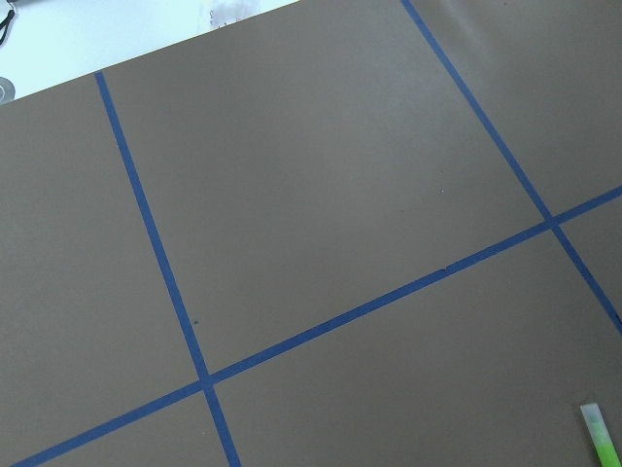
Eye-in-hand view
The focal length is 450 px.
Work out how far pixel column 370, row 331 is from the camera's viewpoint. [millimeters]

457

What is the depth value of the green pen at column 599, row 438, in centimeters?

42.1

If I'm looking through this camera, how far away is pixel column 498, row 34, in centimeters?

57.9

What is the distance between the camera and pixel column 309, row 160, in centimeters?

51.9

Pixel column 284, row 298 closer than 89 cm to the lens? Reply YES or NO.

YES

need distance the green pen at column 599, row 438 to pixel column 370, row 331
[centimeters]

23.3

